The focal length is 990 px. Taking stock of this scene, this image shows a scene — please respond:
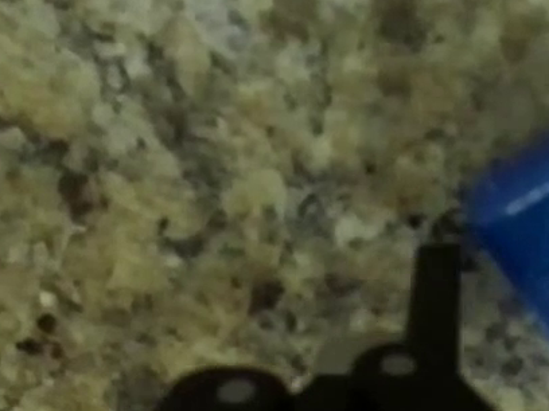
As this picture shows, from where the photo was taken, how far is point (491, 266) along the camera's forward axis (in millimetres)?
163

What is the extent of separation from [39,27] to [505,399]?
100 mm

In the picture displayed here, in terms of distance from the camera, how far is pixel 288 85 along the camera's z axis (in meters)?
0.163

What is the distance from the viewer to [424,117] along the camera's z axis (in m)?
0.158

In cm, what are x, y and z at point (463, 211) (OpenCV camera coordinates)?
(3.1, 0.1, 16.1)

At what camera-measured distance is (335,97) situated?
161 millimetres

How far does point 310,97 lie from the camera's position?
0.162 meters

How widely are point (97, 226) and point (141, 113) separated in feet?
0.076

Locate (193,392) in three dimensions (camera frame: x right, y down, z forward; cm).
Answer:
(-0.9, 2.1, 11.6)

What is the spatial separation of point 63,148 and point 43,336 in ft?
0.124

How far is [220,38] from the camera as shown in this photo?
16.4 cm

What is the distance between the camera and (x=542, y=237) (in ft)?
0.462

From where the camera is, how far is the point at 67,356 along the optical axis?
0.195 metres

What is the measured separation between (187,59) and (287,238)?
1.34 inches

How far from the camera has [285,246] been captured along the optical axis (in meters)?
0.173

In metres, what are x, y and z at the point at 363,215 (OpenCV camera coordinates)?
(0.015, 0.002, 0.167)
